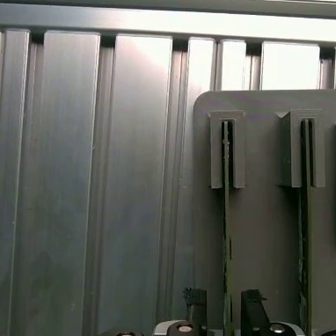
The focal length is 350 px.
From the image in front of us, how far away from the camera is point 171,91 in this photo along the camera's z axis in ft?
0.614

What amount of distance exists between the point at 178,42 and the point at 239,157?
77mm

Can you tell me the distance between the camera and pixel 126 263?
0.613ft

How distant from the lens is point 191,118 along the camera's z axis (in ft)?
0.604

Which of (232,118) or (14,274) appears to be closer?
(232,118)

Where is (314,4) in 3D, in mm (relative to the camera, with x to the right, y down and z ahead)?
(79, -88, 178)

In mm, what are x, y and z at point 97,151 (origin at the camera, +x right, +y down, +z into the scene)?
(-37, -9, 191)

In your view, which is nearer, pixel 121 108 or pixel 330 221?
pixel 330 221

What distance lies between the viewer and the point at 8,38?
199 millimetres

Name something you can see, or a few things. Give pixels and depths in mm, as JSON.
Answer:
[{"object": "ram", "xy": [227, 242], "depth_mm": 156}]

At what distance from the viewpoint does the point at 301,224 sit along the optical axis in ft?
0.530

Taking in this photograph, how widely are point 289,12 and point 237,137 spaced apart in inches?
3.28

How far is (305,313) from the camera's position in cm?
15.9

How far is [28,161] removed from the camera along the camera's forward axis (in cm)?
19.7

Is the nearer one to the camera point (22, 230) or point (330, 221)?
point (330, 221)

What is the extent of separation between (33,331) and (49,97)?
126 millimetres

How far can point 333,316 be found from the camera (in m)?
0.167

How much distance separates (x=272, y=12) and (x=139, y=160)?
108 millimetres
